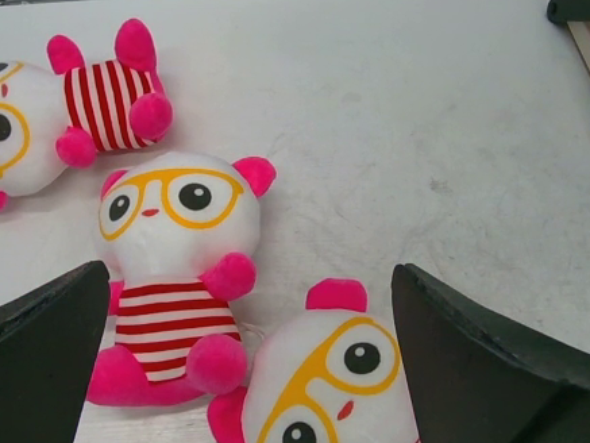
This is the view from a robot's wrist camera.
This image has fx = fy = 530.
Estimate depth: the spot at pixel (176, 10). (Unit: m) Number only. 0.556
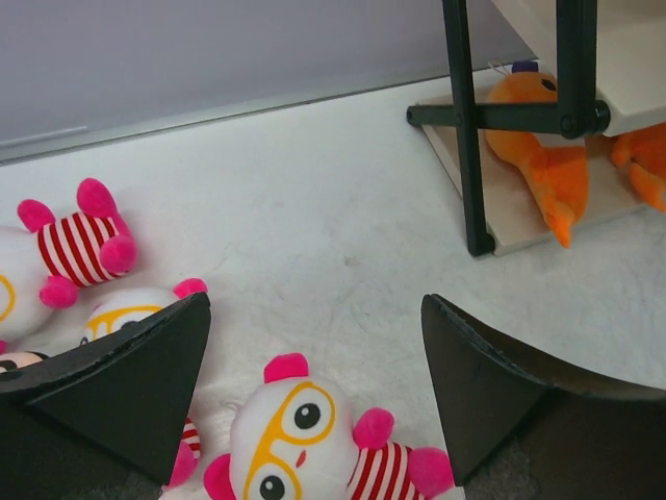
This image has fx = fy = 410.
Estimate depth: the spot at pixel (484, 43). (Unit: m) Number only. 0.629
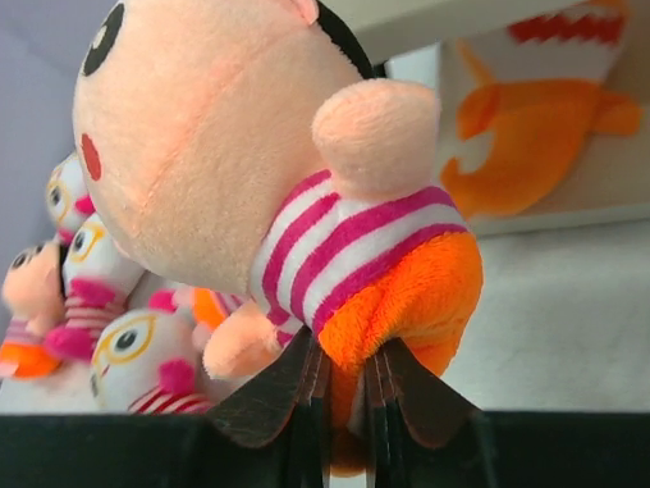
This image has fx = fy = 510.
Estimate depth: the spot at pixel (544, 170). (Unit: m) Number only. 0.330
